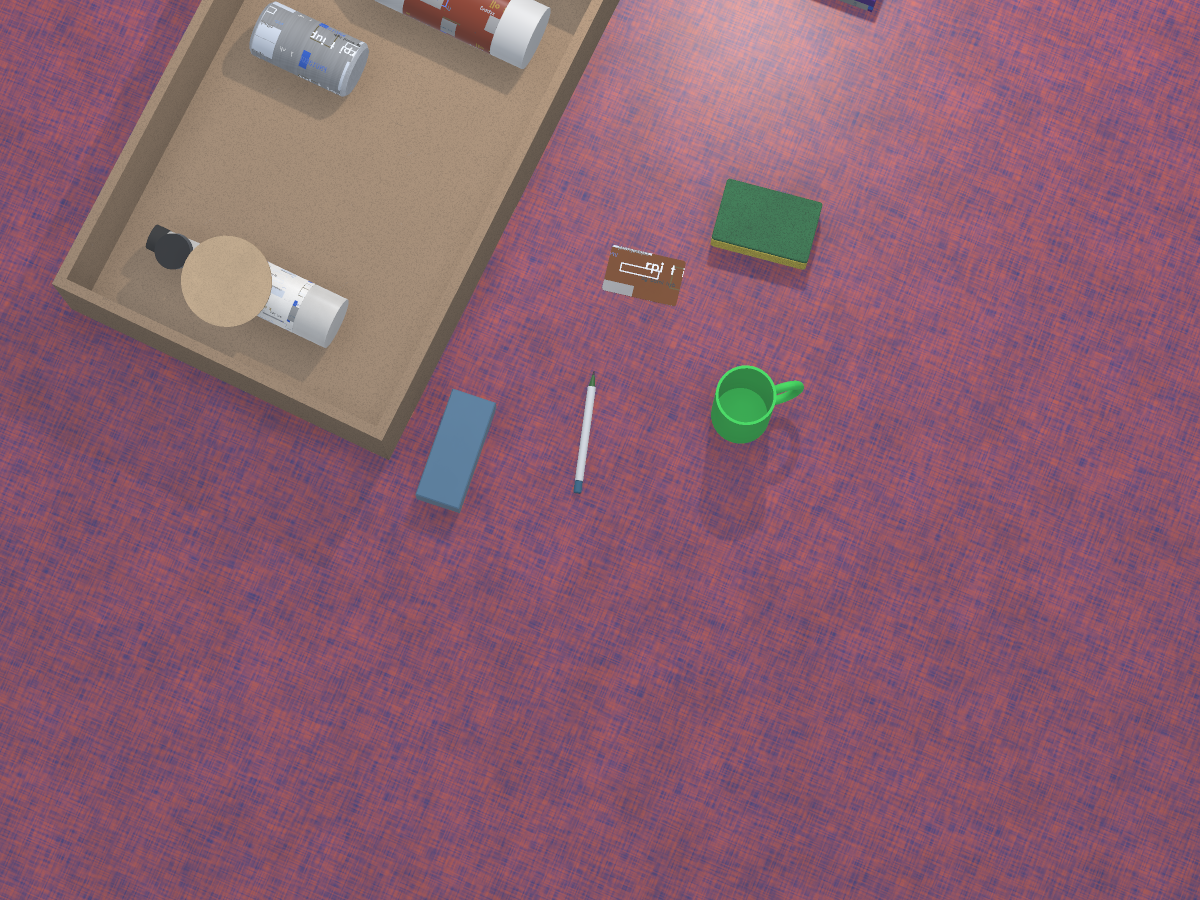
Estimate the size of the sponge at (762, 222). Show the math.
Physical size ≈ 11.1 cm
Edge pixels: (718, 211), (813, 236)
Apparent size = √((813 - 718)² + (236 - 211)²) = 98 px
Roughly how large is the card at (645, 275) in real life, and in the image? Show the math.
Physical size ≈ 8.4 cm
Edge pixels: (607, 267), (680, 283)
Apparent size = √((680 - 607)² + (283 - 267)²) = 75 px
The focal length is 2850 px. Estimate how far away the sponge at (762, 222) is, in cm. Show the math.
Distance = focal length · physical size / apparent size = 2850 · 11.1 / 98 = 322.8 cm
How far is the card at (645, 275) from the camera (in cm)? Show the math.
Distance = focal length · physical size / apparent size = 2850 · 8.4 / 75 = 319.2 cm
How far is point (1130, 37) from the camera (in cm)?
328.3
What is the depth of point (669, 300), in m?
3.223
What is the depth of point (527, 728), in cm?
313.7
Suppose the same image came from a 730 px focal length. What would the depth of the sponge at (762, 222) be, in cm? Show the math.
Distance = focal length · physical size / apparent size = 730 · 11.1 / 98 = 82.7 cm
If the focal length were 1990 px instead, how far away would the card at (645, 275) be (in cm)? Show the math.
Distance = focal length · physical size / apparent size = 1990 · 8.4 / 75 = 222.9 cm
